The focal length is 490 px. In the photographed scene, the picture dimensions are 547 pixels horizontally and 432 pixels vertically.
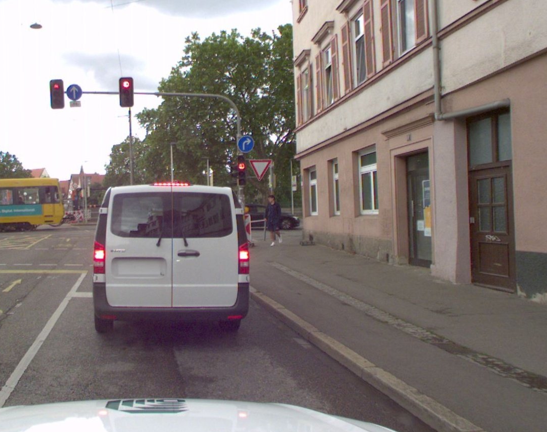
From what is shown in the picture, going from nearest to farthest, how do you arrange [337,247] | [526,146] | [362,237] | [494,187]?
[526,146] < [494,187] < [362,237] < [337,247]

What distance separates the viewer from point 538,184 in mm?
8504

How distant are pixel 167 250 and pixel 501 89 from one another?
6.43 meters

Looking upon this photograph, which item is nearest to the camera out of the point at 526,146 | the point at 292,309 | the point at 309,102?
the point at 292,309

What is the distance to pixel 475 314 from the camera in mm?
7709

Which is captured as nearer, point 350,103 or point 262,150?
point 350,103

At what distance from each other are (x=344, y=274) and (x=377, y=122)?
13.6ft

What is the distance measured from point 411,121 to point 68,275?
8141mm

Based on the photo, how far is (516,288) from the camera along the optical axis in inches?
360

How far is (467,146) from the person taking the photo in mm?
10318

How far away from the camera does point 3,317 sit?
6.31 m

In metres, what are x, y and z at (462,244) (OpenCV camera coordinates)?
(3.22, 0.52, 10.29)

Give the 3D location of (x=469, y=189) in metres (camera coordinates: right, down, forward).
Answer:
(3.35, -0.49, 10.32)

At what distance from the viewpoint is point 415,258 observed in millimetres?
12323

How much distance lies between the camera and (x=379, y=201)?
536 inches

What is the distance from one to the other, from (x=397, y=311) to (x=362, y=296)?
1125 millimetres

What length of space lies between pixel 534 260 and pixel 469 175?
7.17ft

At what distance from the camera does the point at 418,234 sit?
41.1 ft

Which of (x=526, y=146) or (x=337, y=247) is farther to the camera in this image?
(x=337, y=247)

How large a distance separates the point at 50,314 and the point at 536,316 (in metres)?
6.55

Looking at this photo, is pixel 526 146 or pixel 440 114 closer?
pixel 526 146

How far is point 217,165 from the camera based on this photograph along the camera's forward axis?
186 ft

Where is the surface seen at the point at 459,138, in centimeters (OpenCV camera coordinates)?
(318, -142, 1026)
